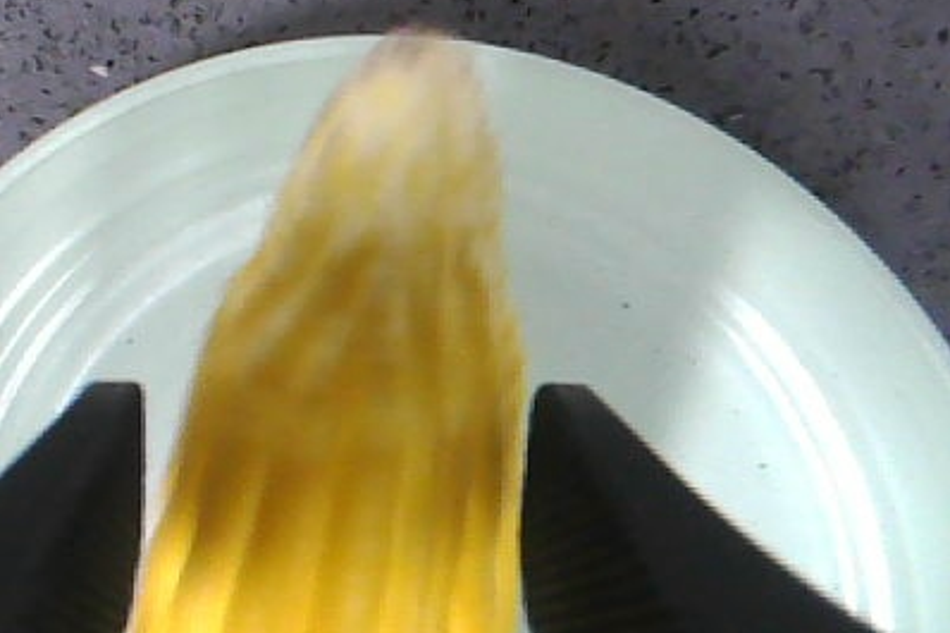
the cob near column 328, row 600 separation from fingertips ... 1.2 centimetres
